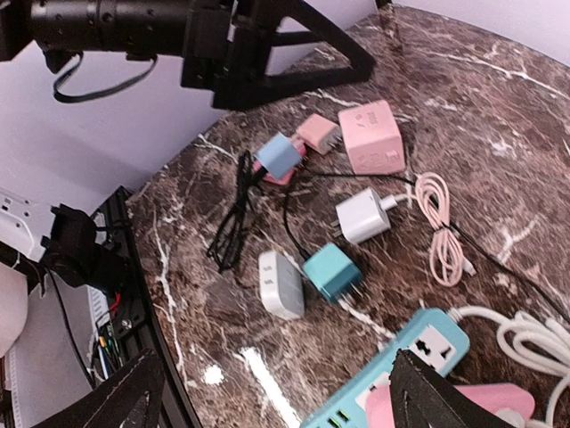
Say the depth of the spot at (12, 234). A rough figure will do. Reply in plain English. I'd estimate 263 millimetres.
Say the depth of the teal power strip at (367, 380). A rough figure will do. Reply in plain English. I'd estimate 202 millimetres.
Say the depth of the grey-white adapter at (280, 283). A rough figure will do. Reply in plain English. I'd estimate 258 millimetres.
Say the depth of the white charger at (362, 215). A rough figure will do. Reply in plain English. I'd estimate 288 millimetres.
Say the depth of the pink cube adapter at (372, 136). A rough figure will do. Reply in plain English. I'd estimate 294 millimetres.
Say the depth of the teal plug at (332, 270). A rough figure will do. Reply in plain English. I'd estimate 277 millimetres.
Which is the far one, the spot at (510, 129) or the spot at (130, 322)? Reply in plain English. I'd go with the spot at (130, 322).
